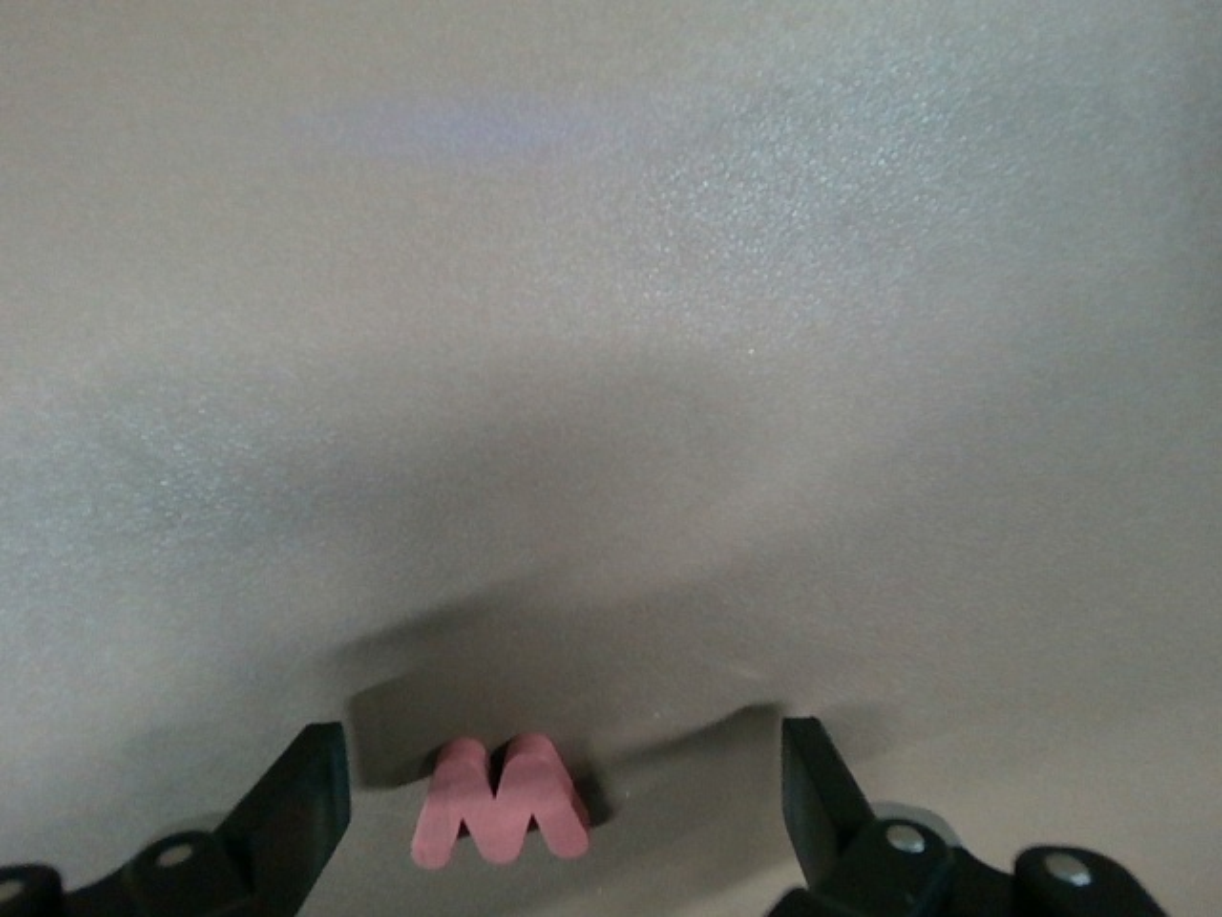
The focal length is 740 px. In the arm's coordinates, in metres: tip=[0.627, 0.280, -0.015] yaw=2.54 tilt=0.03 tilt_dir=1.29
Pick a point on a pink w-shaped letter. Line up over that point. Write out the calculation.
Pink w-shaped letter: at (501, 799)
Where the gripper would land: (566, 730)
Error right in the image: about -0.013 m
Error up in the image: about -0.004 m
Image right, in the arm's axes = (cos(yaw), sin(yaw)) = (cos(2.54), sin(2.54)) = (-0.824, 0.566)
Image up, in the arm's axes = (-sin(yaw), cos(yaw)) = (-0.566, -0.824)
Move = error right * image right + error up * image up = -0.013 * (-0.824, 0.566) + (-0.004) * (-0.566, -0.824) = (0.013, -0.004) m
Target = tip + move = (0.627, 0.280) + (0.013, -0.004) = (0.640, 0.276) m
Length of the move = sqrt(0.013^2 + (-0.004)^2) = 0.014 m
Lined up before moving (within 0.02 m)? 0.014 < 0.02, so yes
